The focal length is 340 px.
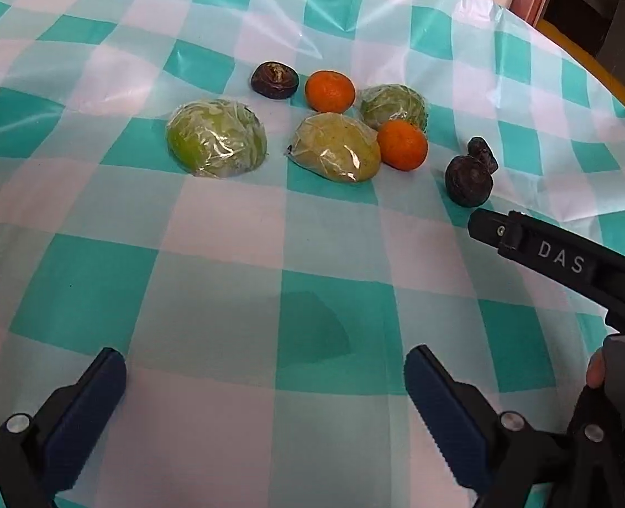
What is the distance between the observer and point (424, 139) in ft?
0.755

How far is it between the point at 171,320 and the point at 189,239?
0.143 ft

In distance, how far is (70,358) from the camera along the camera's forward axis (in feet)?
0.332

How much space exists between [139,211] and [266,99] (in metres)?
0.162

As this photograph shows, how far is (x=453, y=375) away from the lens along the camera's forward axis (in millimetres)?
145

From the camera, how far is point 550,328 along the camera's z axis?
18.5 cm

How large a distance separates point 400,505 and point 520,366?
0.347 feet

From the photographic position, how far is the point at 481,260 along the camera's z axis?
204mm

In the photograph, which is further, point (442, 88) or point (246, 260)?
point (442, 88)

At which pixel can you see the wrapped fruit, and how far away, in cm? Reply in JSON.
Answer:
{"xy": [215, 145], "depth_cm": 17.2}

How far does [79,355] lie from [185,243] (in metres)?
0.071

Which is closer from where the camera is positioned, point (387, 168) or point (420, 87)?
point (387, 168)

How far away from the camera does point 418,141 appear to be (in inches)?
8.86

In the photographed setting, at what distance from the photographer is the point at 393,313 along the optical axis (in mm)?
158

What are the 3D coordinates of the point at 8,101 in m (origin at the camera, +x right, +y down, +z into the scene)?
(-0.203, -0.108, 0.144)

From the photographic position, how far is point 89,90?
0.619 feet

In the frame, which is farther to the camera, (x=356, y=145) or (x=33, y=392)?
(x=356, y=145)

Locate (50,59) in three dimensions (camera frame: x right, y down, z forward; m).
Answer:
(-0.179, -0.141, 0.158)
